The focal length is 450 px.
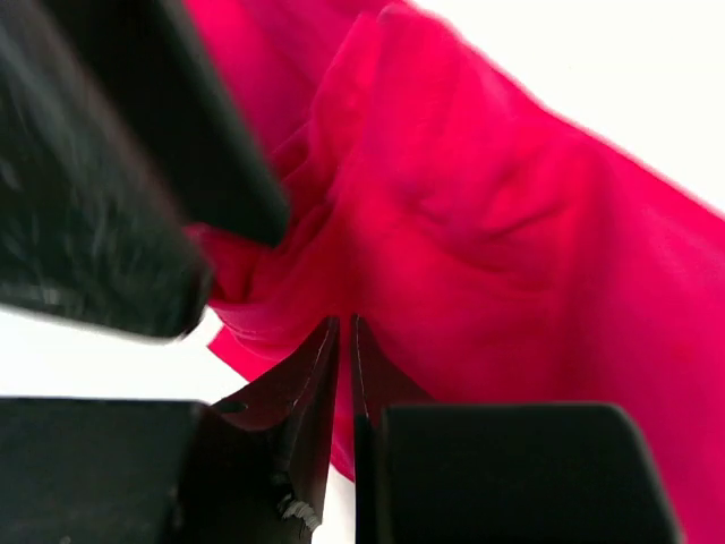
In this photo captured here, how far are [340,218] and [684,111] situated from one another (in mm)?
132

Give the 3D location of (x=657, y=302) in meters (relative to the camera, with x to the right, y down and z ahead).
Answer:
(0.095, 0.007, 0.142)

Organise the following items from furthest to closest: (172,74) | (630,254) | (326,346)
(630,254), (326,346), (172,74)

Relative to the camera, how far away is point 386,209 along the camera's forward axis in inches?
6.16

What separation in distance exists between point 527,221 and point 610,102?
66 mm

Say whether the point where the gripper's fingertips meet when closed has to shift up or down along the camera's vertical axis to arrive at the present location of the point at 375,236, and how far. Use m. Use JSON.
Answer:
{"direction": "up", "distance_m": 0.032}

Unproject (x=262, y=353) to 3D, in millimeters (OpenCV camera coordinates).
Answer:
(-39, 28, 170)

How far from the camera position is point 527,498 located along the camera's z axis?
0.03 m

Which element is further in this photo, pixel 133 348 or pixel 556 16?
pixel 133 348

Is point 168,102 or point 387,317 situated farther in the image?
point 387,317

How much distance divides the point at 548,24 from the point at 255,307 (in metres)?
0.16

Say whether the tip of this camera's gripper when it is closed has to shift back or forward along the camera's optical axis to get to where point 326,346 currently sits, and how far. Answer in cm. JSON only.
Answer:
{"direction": "back", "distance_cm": 3.6}

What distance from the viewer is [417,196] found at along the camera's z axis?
0.15 meters

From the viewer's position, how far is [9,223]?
52mm

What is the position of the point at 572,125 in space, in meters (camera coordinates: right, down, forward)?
(0.073, -0.053, 0.153)

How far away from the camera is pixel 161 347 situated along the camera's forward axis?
244mm

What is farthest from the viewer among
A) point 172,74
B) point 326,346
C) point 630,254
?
point 630,254

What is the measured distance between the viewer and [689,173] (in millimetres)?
159

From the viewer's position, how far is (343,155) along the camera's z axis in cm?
16.0

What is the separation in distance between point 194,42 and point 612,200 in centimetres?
13.3

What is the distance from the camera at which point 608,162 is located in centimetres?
14.9

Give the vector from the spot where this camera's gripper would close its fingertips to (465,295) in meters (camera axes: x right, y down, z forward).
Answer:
(0.042, -0.011, 0.007)

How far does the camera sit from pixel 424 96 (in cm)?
14.6

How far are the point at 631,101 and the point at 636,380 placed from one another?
10.4 centimetres

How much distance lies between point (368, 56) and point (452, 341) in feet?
0.35

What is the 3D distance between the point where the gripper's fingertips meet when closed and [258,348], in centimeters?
4.0

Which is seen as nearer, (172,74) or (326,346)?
(172,74)
